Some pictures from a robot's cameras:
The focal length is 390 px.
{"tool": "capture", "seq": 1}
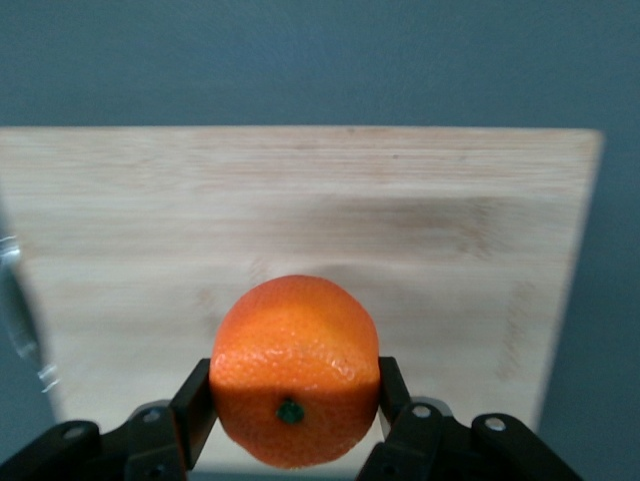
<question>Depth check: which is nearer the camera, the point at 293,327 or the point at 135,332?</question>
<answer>The point at 293,327 is nearer the lens.</answer>
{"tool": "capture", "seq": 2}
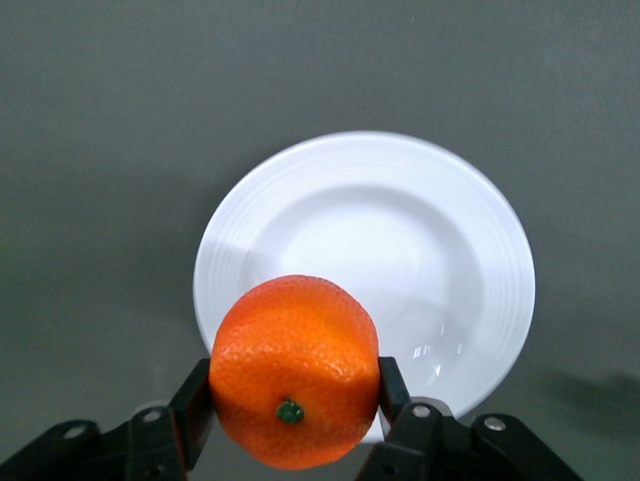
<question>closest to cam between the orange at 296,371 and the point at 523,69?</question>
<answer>The orange at 296,371 sits closer.</answer>
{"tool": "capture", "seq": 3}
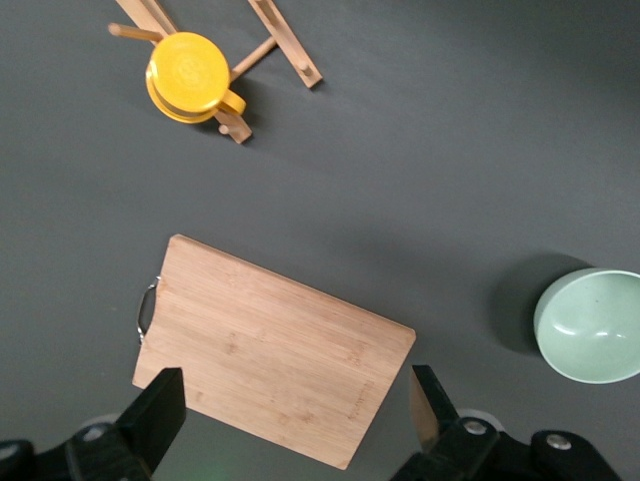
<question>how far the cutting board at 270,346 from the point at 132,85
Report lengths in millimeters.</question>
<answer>360 mm</answer>
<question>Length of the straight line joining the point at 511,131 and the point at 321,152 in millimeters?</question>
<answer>Estimated: 210 mm.</answer>
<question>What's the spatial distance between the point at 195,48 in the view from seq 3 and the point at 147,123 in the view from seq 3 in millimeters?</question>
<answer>My estimate is 162 mm.</answer>
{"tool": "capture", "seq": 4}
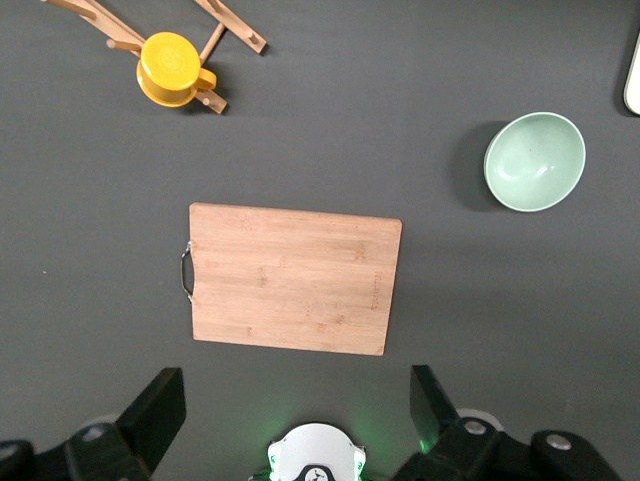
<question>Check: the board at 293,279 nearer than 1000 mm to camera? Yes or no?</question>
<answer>Yes.</answer>
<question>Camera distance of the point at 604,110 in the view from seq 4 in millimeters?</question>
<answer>Around 559 mm.</answer>
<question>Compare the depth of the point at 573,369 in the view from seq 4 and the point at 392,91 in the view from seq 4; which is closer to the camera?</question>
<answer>The point at 392,91 in the view from seq 4, I think.</answer>
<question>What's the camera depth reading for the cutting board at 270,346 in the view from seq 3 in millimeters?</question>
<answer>It's roughly 511 mm from the lens.</answer>
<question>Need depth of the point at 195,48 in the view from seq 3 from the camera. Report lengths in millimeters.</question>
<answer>The depth is 335 mm.</answer>
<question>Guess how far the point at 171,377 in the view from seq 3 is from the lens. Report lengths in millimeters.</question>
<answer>The depth is 139 mm.</answer>
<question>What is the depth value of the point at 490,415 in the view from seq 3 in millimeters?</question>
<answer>518 mm from the camera.</answer>
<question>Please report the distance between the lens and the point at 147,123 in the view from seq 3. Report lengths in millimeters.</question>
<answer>Close to 461 mm.</answer>
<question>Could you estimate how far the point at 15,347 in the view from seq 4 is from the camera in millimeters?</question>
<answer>The point at 15,347 in the view from seq 4 sits about 699 mm away.</answer>
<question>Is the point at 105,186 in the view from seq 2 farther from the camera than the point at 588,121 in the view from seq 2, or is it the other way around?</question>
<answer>The point at 105,186 in the view from seq 2, it's more distant.</answer>
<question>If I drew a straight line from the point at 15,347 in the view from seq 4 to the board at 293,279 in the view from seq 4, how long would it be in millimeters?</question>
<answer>Looks like 531 mm.</answer>
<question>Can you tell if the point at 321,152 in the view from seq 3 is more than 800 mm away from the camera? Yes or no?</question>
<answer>No.</answer>
